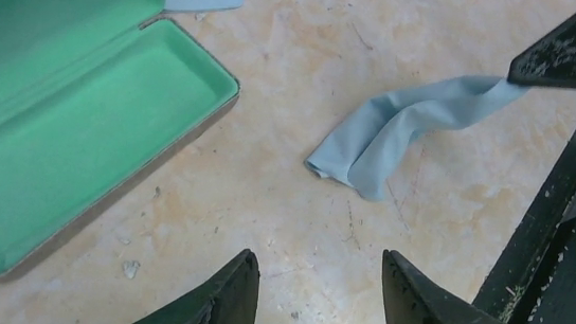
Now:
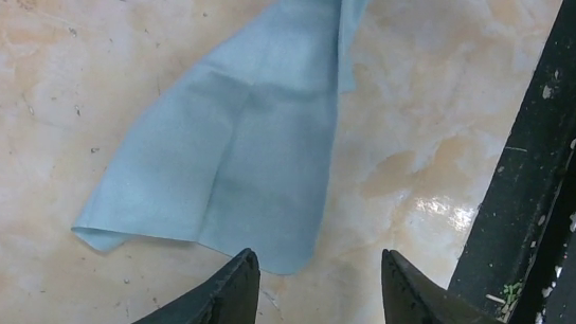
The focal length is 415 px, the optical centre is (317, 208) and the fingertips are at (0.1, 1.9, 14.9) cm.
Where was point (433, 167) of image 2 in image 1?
[496, 199]
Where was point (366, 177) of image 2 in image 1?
[464, 188]
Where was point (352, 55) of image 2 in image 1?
[465, 129]
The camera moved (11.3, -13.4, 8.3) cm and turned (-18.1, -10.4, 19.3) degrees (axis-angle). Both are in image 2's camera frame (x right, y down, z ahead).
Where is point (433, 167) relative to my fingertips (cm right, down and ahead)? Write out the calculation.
In image 1: (496, 199)
Lens distortion: small
Without the rotation = (496, 199) rotated by (18.1, 10.4, -19.3) degrees = (574, -31)
Disparity in y = -31 - 167 = -198 px
Pixels from centre = -31 - 208 = -239 px
Depth = (focal length * move down - pixels from centre * move ahead) / disparity = (415 * (-13.4) - (-239) * 8.3) / (-198) = (-5561 - (-1983.7)) / (-198) = -3577.3 / (-198) = 18.1 cm
Right of the camera = (x - centre x) * depth / focal length = (433 - 317) * 18.1 / 415 = 5.1 cm
Down from the camera = (y - centre y) * depth / focal length = (167 - 208) * 18.1 / 415 = -1.8 cm
From the fingertips = (right, down, depth) - fingertips = (5.1, -1.8, 18.1) - (0.1, 1.9, 14.9) = (5.0, -3.7, 3.2) cm
Is that point where the fingertips would close? no
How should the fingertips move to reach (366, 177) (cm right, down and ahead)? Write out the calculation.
In image 1: (464, 188)
Lens distortion: small
Without the rotation = (464, 188) rotated by (18.1, 10.4, -19.3) degrees = (531, -29)
Disparity in y = -29 - 177 = -206 px
Pixels from centre = -29 - 208 = -237 px
Depth = (focal length * move down - pixels from centre * move ahead) / disparity = (415 * (-13.4) - (-237) * 8.3) / (-206) = (-5561 - (-1967.1)) / (-206) = -3593.9 / (-206) = 17.4 cm
Right of the camera = (x - centre x) * depth / focal length = (366 - 317) * 17.4 / 415 = 2.1 cm
Down from the camera = (y - centre y) * depth / focal length = (177 - 208) * 17.4 / 415 = -1.3 cm
From the fingertips = (right, down, depth) - fingertips = (2.1, -1.3, 17.4) - (0.1, 1.9, 14.9) = (2.0, -3.2, 2.5) cm
Is that point where the fingertips would close? no
